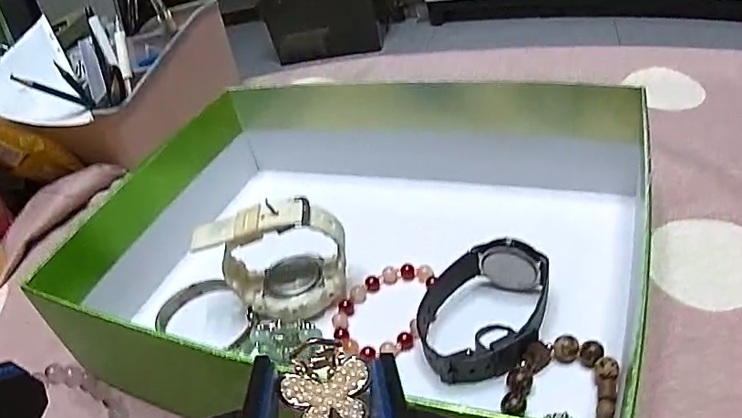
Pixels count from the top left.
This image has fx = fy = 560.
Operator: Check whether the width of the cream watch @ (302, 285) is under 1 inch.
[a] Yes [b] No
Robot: [b] No
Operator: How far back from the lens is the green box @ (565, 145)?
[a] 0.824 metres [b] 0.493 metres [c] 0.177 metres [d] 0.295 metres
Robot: [d] 0.295 metres
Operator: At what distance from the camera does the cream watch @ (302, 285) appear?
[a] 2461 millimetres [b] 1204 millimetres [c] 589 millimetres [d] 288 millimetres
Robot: [d] 288 millimetres
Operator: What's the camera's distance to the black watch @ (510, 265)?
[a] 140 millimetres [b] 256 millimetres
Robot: [b] 256 millimetres
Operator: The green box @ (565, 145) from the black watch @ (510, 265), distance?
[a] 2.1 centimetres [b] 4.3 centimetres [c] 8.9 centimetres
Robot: [c] 8.9 centimetres
